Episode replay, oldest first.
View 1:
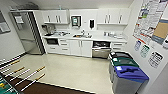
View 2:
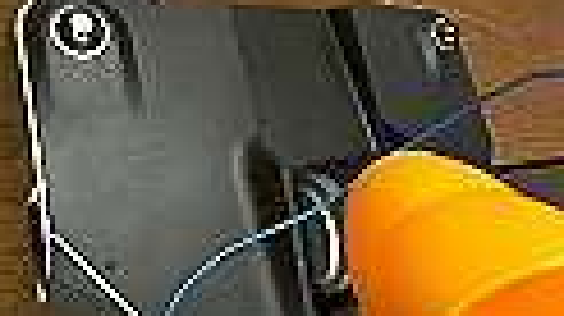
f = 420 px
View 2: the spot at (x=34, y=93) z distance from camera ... 392 millimetres.
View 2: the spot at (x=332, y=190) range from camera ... 409 millimetres.
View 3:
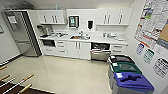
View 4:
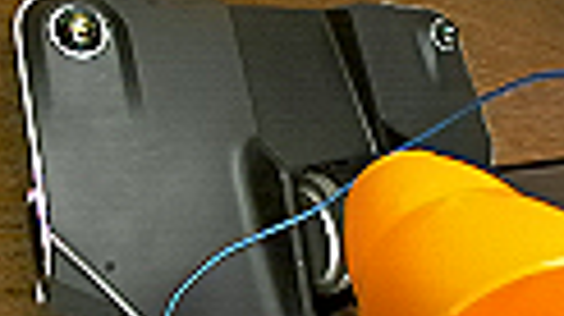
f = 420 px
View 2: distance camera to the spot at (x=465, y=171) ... 169 millimetres.
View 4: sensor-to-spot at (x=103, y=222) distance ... 395 millimetres.
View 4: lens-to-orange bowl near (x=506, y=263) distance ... 122 millimetres.
